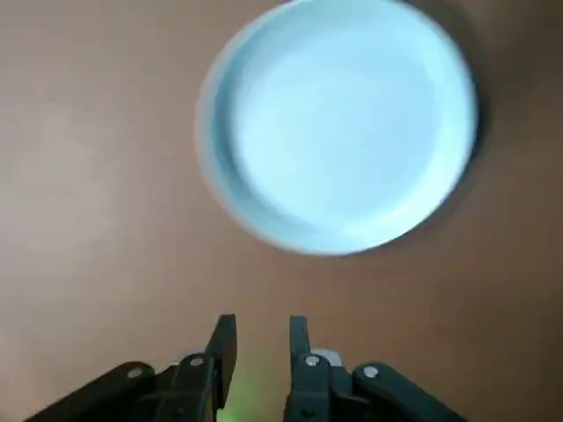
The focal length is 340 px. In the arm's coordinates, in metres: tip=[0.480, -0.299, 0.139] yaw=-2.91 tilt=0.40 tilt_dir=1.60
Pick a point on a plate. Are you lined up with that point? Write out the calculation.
Plate: pixel (339, 122)
Going straight down, the gripper lands at: (286, 199)
Offset right in the picture ≈ 0.039 m
Offset up in the picture ≈ 0.063 m
Picture right, in the arm's axes = (cos(yaw), sin(yaw)) = (cos(-2.91), sin(-2.91)) = (-0.973, -0.230)
Picture up, in the arm's axes = (-sin(yaw), cos(yaw)) = (0.230, -0.973)
Move = offset right * picture right + offset up * picture up = 0.039 * (-0.973, -0.230) + 0.063 * (0.230, -0.973) = (-0.023, -0.070) m
Goal = tip + move = (0.480, -0.299) + (-0.023, -0.070) = (0.457, -0.369) m
Length of the move = sqrt((-0.023)^2 + (-0.070)^2) = 0.074 m
Lined up (within 0.02 m)? 0.074 >= 0.02, so no
